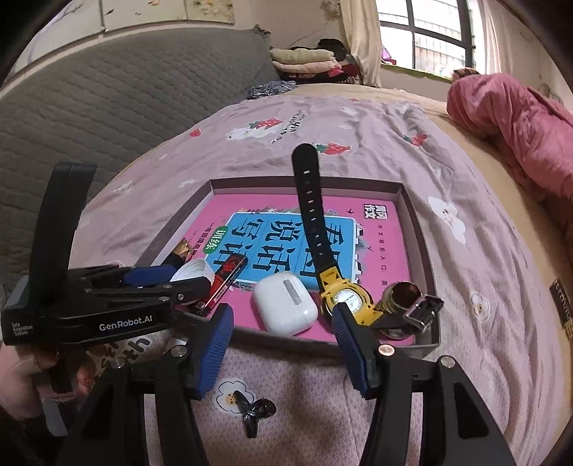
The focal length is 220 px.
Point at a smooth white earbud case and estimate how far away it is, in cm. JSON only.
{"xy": [285, 307], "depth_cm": 16.9}
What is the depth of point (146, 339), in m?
0.19
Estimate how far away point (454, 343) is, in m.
0.14
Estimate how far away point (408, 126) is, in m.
0.48
